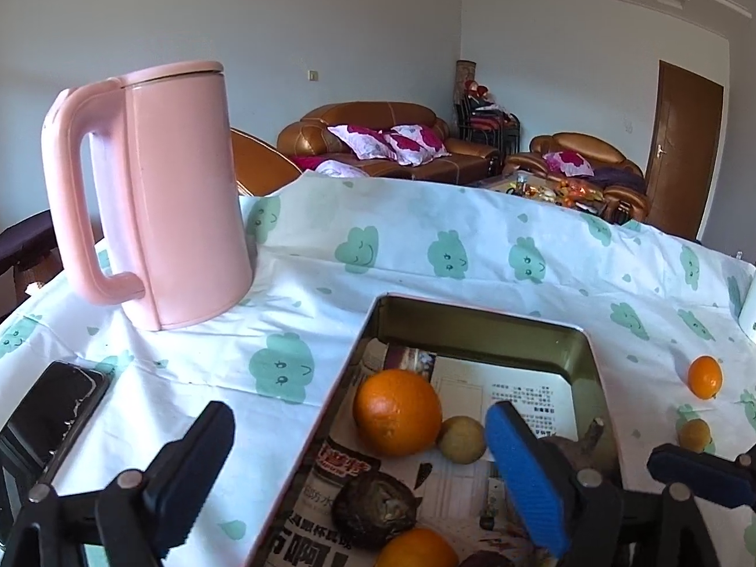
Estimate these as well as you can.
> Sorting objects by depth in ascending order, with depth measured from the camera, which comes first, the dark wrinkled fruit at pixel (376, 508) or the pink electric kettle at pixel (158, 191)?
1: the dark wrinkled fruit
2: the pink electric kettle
1
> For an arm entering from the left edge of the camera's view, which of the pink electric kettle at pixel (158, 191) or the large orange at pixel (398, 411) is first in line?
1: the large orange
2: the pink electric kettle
2
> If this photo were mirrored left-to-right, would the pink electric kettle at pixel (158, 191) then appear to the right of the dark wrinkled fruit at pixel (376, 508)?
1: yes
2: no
1
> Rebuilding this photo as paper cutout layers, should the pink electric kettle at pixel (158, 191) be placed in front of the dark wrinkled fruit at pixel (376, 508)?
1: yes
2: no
2
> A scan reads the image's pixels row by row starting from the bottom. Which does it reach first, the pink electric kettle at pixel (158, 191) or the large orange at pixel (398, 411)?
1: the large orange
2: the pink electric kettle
1
